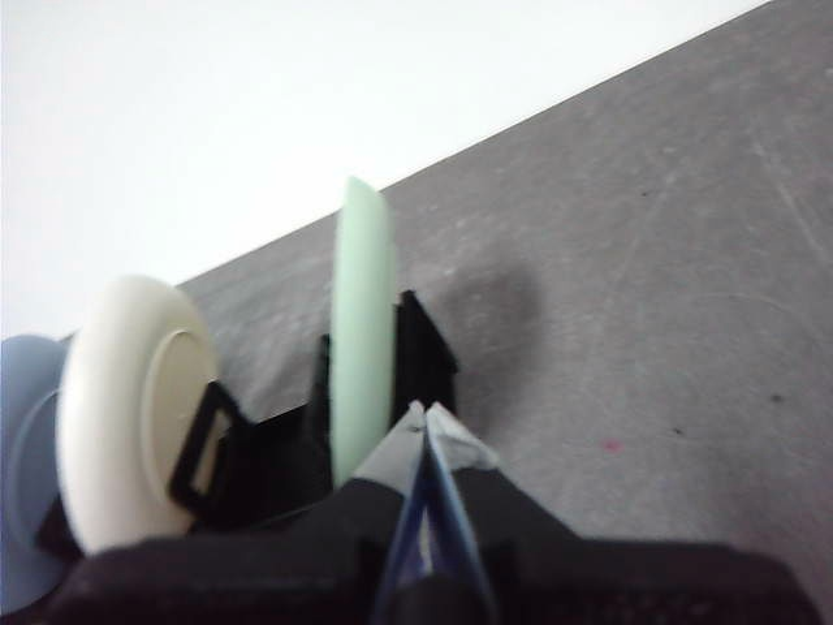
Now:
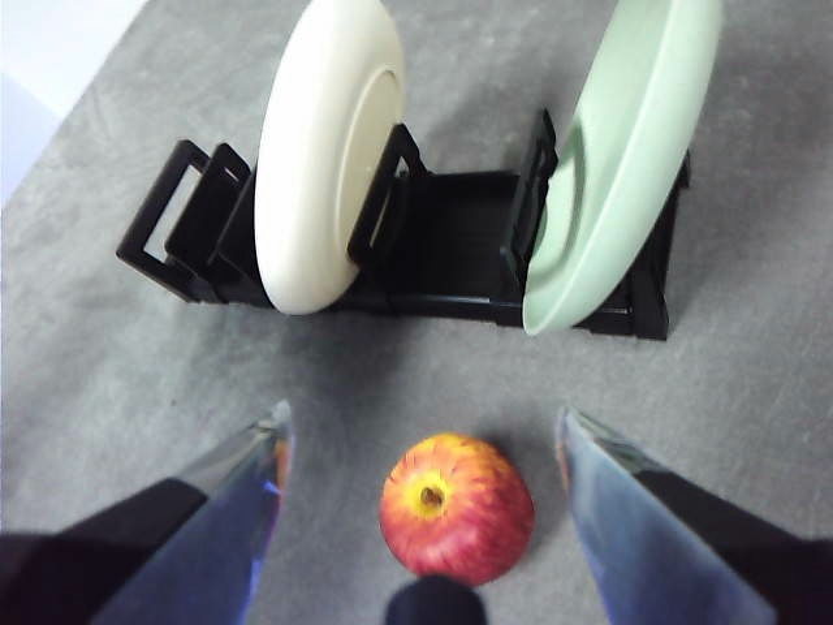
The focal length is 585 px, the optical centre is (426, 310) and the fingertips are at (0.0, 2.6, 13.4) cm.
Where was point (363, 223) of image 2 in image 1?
[184, 463]
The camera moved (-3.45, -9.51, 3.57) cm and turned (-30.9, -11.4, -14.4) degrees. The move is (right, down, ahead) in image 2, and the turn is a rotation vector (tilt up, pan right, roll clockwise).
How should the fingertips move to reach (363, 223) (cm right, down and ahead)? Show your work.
Same point in image 1: (184, 463)
Lens distortion: small
Corrected for the turn = (184, 463) rotated by (30.9, 11.4, 14.4) degrees = (318, 92)
Parallax in y = 92 - 223 = -131 px
Pixels from centre = 92 - 310 = -218 px
Depth = (focal length * move down - pixels from centre * move ahead) / parallax = (585 * (-9.51) - (-218) * 3.57) / (-131) = (-5563.35 - (-778.26)) / (-131) = -4785.09 / (-131) = 36.5 cm
Right of the camera = (x - centre x) * depth / focal length = (363 - 426) * 36.5 / 585 = -3.9 cm
Down from the camera = (y - centre y) * depth / focal length = (223 - 310) * 36.5 / 585 = -5.4 cm
From the fingertips = (right, down, depth) - fingertips = (-3.9, -5.4, 36.5) - (0.0, 2.6, 13.4) = (-3.9, -8.0, 23.1) cm
Is that point where the fingertips would close? no
